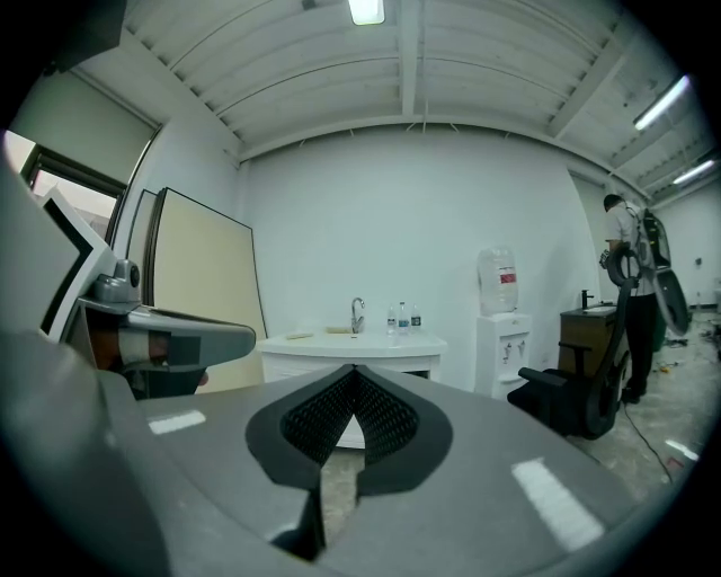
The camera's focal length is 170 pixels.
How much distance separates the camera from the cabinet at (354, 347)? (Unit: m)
0.792 meters
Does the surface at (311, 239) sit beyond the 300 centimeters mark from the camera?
No
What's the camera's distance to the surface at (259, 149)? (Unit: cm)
146.0 centimeters
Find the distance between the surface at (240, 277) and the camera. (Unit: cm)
128.2 centimeters
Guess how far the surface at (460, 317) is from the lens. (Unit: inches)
46.5 inches
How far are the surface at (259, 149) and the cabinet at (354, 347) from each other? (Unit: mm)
2259 millimeters
